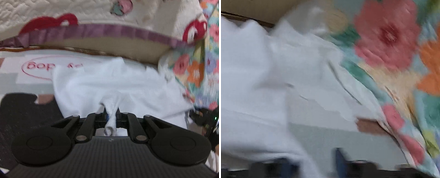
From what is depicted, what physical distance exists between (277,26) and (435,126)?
32.5 cm

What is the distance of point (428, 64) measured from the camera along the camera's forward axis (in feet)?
1.343

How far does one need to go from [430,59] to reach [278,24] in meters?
0.319

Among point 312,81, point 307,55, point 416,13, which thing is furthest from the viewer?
point 416,13

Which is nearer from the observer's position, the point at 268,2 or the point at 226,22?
the point at 226,22

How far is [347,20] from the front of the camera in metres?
0.377

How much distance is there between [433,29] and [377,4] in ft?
0.459

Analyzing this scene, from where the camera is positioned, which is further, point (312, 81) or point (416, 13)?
point (416, 13)

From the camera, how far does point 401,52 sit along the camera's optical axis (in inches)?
16.15

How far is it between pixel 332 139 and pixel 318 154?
0.033 metres

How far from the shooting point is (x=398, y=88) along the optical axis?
16.31 inches

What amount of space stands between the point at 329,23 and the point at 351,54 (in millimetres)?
77

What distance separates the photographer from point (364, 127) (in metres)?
0.271

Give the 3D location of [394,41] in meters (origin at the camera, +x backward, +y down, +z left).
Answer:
(-0.402, -0.098, -0.131)

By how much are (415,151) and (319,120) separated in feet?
0.457

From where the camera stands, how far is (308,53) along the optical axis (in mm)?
332

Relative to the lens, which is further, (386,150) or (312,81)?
(312,81)

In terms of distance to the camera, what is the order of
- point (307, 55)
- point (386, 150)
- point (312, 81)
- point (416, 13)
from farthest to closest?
point (416, 13), point (307, 55), point (312, 81), point (386, 150)

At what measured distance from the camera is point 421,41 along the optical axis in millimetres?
410

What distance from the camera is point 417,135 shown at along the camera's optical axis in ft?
0.937

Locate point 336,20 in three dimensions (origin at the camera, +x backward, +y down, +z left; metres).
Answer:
(-0.376, -0.130, -0.013)

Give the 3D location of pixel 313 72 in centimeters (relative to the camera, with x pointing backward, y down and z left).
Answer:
(-30.8, -2.5, 2.5)

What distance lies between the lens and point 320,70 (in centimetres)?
32.2
